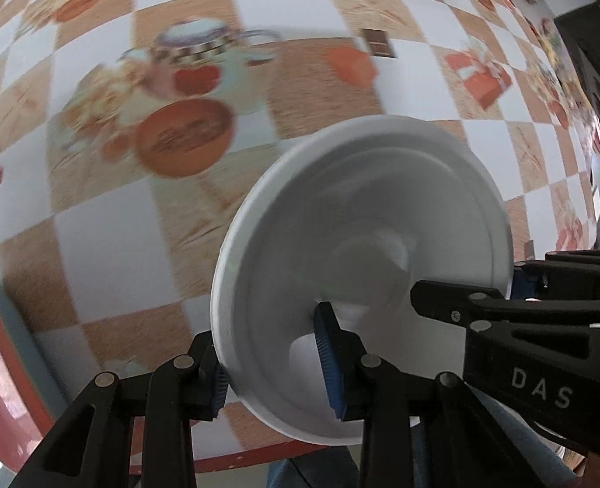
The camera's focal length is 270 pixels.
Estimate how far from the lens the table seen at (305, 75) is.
15.6 centimeters
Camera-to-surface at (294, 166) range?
8.6 centimeters
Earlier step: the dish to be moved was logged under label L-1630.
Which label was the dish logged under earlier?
L-1630
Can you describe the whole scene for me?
A white round bowl or dish is tilted up above a table covered with a brown and white checked cloth printed with food and flower pictures. Black gripper jaws reach in from the bottom and right, with one finger inside the bowl. Part of a red-edged object shows at the lower left.
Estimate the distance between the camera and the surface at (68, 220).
12.6 centimeters
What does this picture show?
It shows black gripper fingers at a white bowl-like dish over a checked, picture-printed table covering.
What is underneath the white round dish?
A brown and white checked table covering is beneath it.
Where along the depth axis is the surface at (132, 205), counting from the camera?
13.6 centimeters
